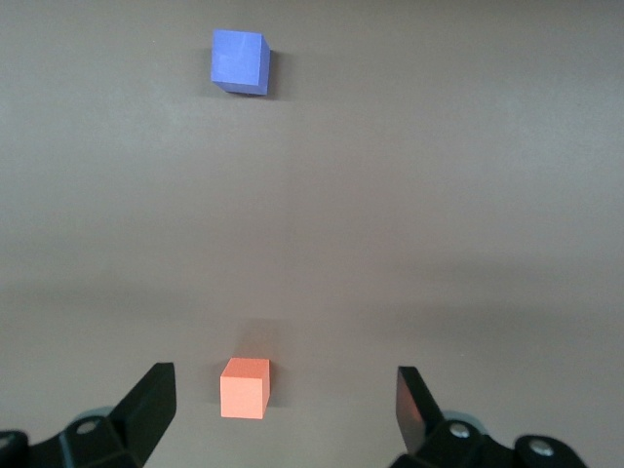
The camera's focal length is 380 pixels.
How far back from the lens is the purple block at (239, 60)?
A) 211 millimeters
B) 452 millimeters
B
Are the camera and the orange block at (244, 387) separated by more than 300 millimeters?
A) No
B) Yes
B
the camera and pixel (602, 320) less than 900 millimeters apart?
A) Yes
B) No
A
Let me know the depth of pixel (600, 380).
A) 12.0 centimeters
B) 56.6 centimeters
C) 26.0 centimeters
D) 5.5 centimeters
B
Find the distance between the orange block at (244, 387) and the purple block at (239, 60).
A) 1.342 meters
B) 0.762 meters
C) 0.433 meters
C
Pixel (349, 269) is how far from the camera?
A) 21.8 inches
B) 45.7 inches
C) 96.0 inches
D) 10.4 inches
A
